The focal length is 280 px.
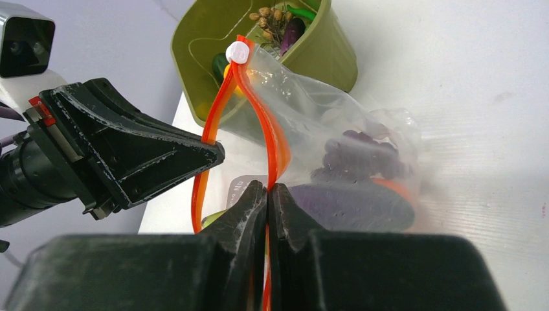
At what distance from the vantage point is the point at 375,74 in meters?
0.47

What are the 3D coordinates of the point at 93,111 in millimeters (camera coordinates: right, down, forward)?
(-127, -30, 197)

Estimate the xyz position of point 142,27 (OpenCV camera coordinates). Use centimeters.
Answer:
(-37.7, -36.8, 80.5)

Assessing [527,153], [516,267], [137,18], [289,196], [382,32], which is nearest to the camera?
[289,196]

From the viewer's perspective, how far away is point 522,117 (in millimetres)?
325

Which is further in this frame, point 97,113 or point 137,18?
point 137,18

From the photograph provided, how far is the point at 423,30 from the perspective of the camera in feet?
1.44

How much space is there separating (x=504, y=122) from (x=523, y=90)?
44 millimetres

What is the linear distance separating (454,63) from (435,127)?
100mm

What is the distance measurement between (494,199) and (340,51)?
0.897 ft

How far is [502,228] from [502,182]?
0.05 meters

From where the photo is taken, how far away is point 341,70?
0.43 meters

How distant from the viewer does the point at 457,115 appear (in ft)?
1.21

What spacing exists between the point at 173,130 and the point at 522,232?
1.200ft

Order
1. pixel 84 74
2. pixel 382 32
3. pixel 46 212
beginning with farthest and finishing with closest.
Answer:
pixel 84 74, pixel 46 212, pixel 382 32

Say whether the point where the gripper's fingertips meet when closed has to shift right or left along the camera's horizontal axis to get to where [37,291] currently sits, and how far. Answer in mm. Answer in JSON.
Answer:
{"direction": "left", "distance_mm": 23}

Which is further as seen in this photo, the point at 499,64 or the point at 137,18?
the point at 137,18

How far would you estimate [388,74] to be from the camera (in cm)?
45.1

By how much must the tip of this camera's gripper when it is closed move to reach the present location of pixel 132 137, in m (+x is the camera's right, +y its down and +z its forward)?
(-0.104, -0.031, 0.062)

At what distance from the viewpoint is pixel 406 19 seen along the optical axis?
0.46 meters

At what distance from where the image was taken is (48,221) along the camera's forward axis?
0.64 metres

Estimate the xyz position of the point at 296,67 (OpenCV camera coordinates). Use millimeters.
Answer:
(33, -118, 381)

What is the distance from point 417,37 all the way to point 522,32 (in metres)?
0.13

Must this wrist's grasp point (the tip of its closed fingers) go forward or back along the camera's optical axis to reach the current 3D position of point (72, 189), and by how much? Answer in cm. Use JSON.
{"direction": "forward", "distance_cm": 4.9}

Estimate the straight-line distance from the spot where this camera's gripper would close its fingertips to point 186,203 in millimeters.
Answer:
563

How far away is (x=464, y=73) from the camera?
0.38 m
